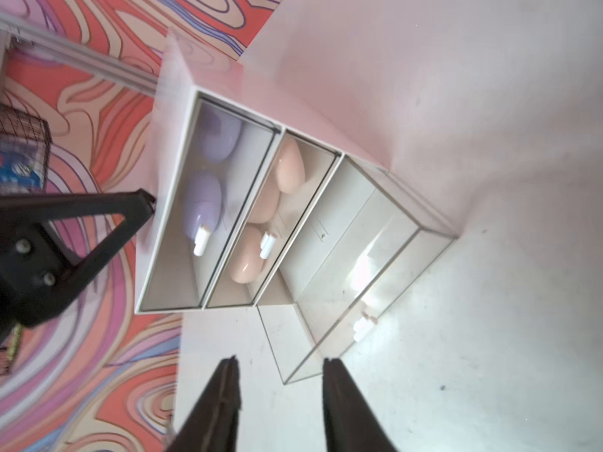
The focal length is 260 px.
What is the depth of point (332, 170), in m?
0.17
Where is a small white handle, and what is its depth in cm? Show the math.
Pixel: (204, 232)
Opposite edges: (195, 255), (206, 225)
Size in the image = √((206 - 195)² + (255 - 225)²) = 32 px
True size ≈ 1.9 cm
Distance = focal length · true size / size in the image = 260 · 1.9 / 32 = 15.4 cm
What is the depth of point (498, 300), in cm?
13.3
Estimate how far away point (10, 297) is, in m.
0.15
